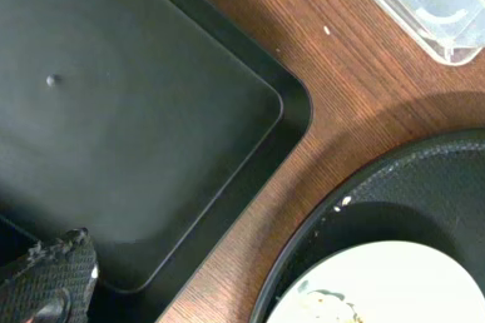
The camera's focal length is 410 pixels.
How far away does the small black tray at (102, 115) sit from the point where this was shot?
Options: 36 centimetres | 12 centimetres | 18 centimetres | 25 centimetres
25 centimetres

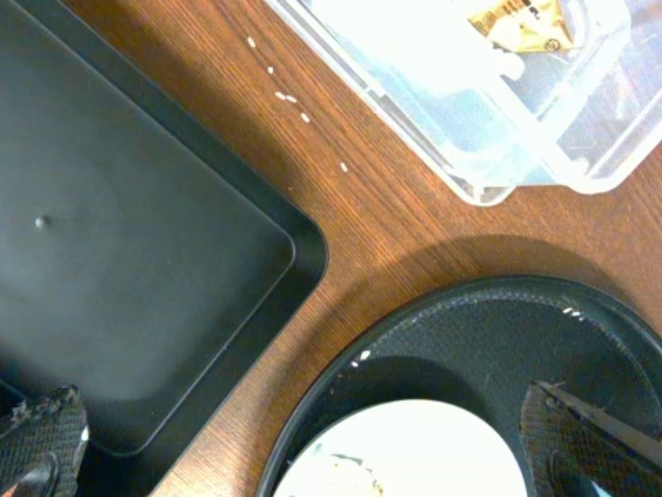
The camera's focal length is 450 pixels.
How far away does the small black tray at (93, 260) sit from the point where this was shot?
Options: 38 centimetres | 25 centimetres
25 centimetres

